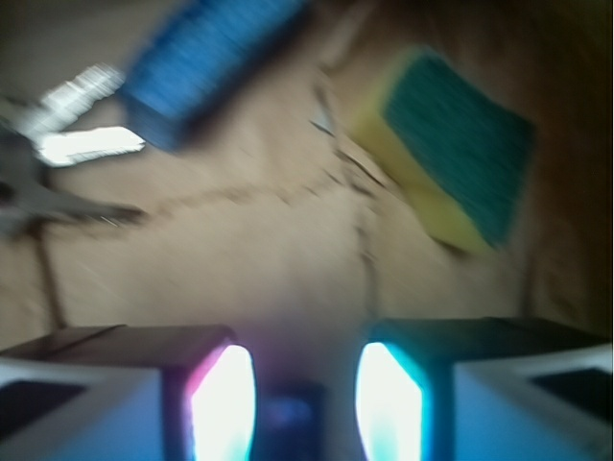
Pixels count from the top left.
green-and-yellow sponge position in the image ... (451, 144)
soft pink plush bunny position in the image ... Not in the image.
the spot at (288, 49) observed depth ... 11.5 cm.
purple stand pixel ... Not visible.
